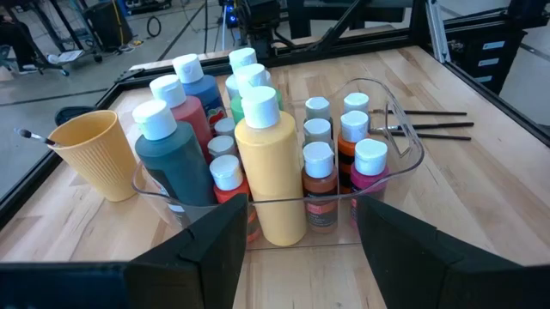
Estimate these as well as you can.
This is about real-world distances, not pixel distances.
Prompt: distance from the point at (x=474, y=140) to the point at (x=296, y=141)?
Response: 0.291m

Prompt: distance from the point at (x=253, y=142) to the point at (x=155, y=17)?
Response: 5.127m

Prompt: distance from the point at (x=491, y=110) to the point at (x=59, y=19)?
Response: 4.908m

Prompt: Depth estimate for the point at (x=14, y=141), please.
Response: 2.365m

